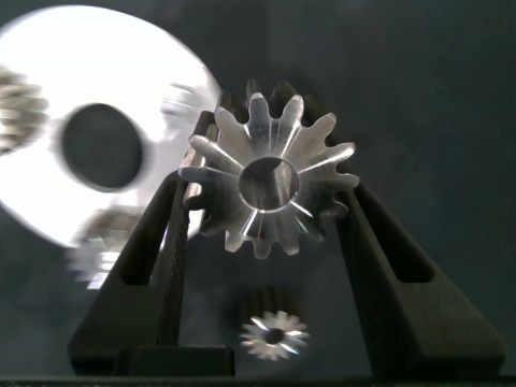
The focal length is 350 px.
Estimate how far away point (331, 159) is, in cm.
9.4
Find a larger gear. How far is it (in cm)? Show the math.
Pixel: (271, 182)
Edges: (200, 201), (352, 143)
Size in the image = sqrt((352 - 200)**2 + (201 - 143)**2) = 163 px
Physical size ~ 4.4 cm
Depth = focal length * physical size / size in the image = 350 * 4.4 / 163 = 9.4 cm
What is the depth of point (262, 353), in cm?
23.0
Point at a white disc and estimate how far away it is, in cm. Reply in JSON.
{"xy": [99, 58], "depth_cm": 16.9}
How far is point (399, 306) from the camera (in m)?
0.072
